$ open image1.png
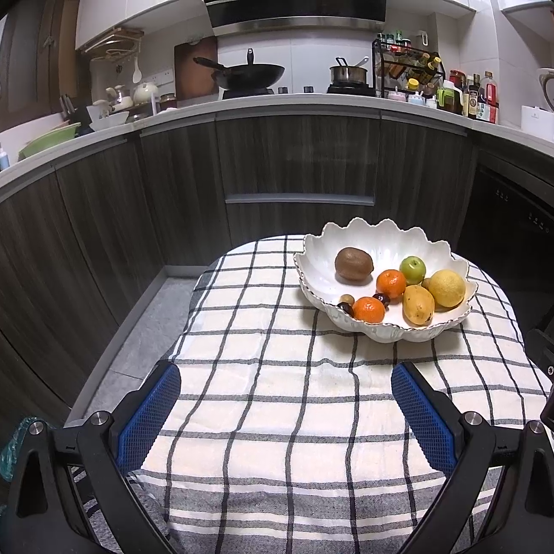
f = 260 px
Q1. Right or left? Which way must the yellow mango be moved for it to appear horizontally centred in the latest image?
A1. Left

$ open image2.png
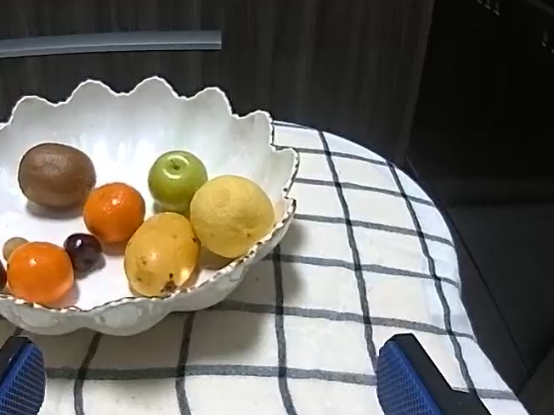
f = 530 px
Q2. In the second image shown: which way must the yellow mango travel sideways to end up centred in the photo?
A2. Right

